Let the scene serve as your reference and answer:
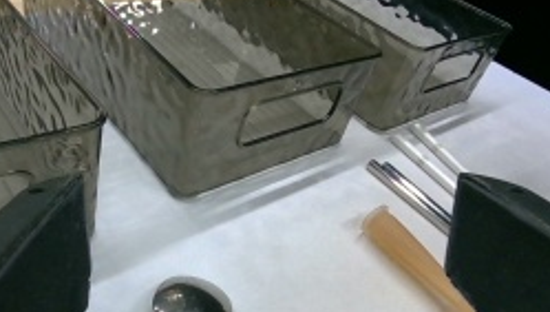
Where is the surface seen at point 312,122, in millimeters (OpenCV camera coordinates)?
(24, -22, 325)

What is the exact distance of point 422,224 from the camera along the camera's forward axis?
322 millimetres

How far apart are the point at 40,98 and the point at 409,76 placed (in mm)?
256

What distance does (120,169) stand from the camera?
28.6 cm

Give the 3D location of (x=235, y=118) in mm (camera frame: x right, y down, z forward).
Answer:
(-22, -20, 261)

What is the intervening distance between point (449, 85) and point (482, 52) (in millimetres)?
41

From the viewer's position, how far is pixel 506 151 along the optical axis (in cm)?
42.6

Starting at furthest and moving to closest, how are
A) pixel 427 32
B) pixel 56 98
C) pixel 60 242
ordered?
pixel 427 32, pixel 56 98, pixel 60 242

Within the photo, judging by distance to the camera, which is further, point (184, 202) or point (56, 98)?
point (184, 202)

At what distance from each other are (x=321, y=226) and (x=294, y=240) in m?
0.023

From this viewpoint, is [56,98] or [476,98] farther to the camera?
[476,98]

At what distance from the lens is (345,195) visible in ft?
1.060

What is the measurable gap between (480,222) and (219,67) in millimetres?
345

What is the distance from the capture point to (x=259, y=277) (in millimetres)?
251

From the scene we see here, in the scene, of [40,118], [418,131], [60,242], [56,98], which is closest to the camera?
[60,242]

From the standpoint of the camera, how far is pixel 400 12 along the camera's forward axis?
515mm

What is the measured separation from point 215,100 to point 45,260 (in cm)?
17.3

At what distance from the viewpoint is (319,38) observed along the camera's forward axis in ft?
1.182

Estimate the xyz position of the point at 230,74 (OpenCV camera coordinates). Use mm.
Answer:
(-38, -69, 406)

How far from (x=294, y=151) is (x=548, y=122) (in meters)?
0.306

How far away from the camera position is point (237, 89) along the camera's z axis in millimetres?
246

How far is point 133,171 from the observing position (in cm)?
28.7

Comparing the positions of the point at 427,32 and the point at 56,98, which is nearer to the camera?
the point at 56,98
